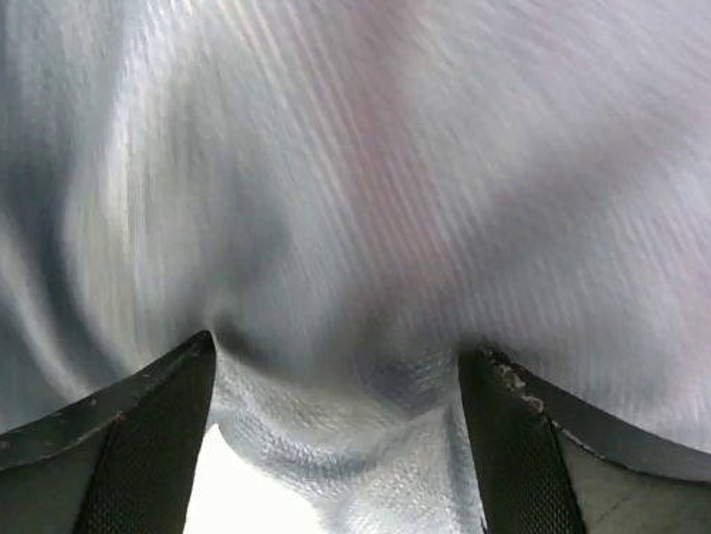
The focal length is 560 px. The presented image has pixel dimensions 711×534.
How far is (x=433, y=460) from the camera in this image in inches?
6.79

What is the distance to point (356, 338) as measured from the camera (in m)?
0.145

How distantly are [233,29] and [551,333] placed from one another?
10.2 centimetres

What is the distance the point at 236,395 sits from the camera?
16.0cm

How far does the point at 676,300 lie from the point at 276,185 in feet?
0.337

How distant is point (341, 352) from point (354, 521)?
7.4cm

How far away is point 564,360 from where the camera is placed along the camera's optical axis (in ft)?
0.467

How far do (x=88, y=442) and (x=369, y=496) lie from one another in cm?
12.4

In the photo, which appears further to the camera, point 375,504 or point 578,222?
point 375,504

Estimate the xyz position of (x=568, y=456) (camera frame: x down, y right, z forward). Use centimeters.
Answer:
(2.7, 3.1, 8.0)

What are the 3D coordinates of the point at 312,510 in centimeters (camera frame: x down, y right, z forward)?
(8.1, -1.4, 18.5)

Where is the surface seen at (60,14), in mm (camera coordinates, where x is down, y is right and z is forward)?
(-55, -65, 120)

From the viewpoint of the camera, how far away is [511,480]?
105mm

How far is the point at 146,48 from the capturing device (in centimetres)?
11.6

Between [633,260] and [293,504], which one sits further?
[293,504]

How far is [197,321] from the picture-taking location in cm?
14.9

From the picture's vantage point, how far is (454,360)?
0.151 metres

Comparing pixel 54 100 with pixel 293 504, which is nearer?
pixel 54 100

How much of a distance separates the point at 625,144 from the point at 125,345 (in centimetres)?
13.4

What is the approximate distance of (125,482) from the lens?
87 mm

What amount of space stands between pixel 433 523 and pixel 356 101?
138 millimetres
